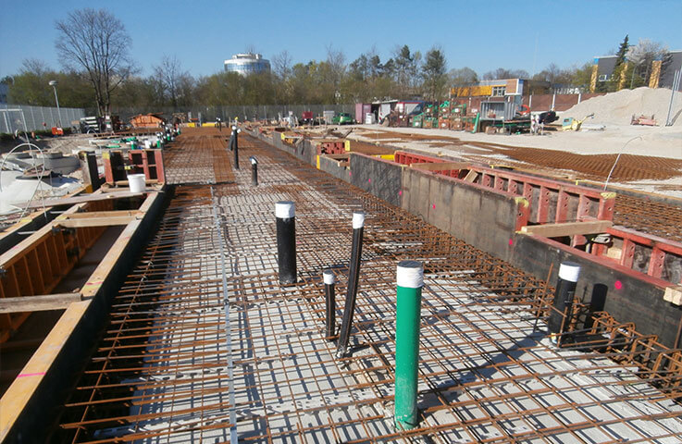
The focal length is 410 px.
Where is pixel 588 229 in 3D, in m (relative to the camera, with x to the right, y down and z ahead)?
(3.49, 0.11, 5.78)

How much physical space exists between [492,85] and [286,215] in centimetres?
7738

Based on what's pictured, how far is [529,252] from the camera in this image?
554 cm

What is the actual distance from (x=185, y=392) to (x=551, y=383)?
3176 millimetres

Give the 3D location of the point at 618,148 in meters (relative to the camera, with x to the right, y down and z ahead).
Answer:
(16.51, -4.37, 24.33)

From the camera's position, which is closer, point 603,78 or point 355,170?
point 355,170

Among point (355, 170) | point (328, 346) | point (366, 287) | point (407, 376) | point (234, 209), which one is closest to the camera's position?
point (407, 376)

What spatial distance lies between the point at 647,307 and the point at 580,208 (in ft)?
8.58

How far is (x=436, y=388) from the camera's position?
3.49 metres

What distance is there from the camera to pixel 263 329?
4.50m

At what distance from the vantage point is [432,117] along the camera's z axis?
4638 cm

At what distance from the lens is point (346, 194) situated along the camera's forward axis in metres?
11.1

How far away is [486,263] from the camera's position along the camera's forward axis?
6004 millimetres

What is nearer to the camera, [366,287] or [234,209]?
[366,287]

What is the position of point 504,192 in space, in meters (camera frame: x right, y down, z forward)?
(2.42, -0.43, 6.04)

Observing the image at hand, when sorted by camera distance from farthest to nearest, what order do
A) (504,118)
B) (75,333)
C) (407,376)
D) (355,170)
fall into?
1. (504,118)
2. (355,170)
3. (75,333)
4. (407,376)

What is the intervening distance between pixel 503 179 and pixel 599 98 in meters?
52.7

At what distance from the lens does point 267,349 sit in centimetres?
413

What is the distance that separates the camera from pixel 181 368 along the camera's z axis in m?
3.78

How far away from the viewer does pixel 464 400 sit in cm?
335

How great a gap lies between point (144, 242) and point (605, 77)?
94312 mm

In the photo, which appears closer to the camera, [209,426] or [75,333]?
[209,426]

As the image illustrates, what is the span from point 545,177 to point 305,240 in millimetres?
5550
